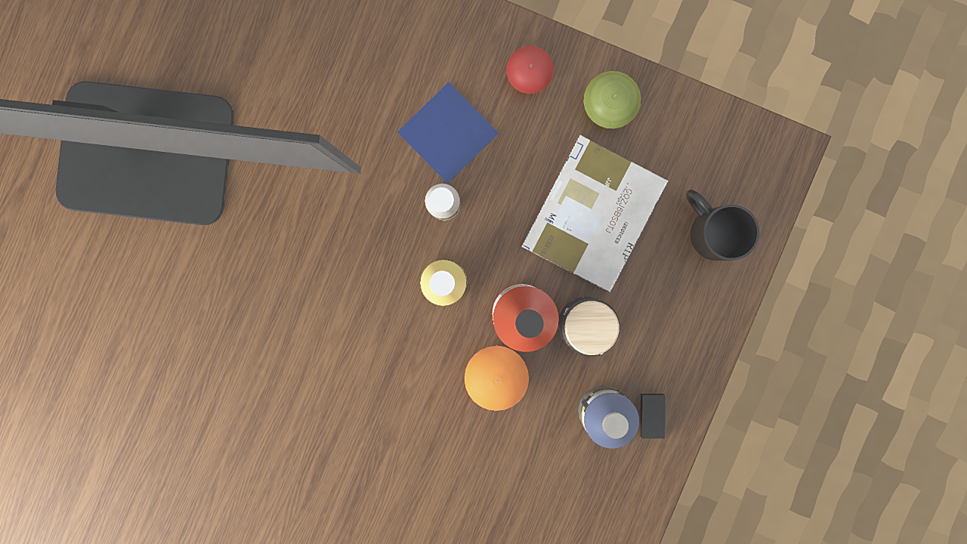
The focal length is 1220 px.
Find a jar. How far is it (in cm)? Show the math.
Location: (588, 326)
Edge pixels: (575, 352), (601, 301)
Size in the image = sqrt((601 - 575)^2 + (352 - 301)^2) = 57 px
Physical size: about 6.9 cm
Depth = focal length * physical size / size in the image = 1220 * 6.9 / 57 = 147.7 cm
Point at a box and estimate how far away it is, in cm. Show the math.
Location: (594, 213)
Edge pixels: (566, 269), (624, 157)
Size in the image = sqrt((624 - 566)^2 + (269 - 157)^2) = 126 px
Physical size: about 16.2 cm
Depth = focal length * physical size / size in the image = 1220 * 16.2 / 126 = 156.9 cm
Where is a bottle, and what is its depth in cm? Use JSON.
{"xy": [443, 202], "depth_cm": 150.7}
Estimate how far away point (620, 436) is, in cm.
146.0
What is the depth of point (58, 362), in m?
1.609
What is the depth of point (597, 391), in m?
1.563
